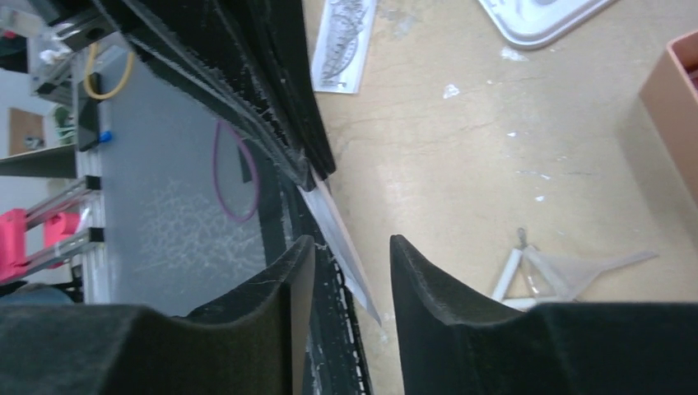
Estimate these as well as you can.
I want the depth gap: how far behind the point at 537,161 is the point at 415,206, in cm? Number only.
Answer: 6
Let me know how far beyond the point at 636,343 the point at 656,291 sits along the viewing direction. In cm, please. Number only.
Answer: 27
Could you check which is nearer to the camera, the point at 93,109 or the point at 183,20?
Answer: point at 183,20
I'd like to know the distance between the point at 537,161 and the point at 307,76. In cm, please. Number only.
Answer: 31
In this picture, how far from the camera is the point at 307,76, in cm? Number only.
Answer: 11
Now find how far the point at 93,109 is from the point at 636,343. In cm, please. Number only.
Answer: 95
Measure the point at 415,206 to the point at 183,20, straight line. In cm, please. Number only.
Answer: 35
